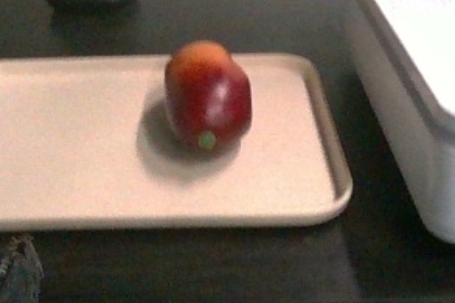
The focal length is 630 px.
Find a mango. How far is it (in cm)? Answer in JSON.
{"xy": [210, 100], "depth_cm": 40.2}
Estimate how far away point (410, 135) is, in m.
0.352
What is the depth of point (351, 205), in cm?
37.9
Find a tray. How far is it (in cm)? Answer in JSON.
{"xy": [3, 145], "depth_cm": 44.7}
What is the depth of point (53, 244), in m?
0.358
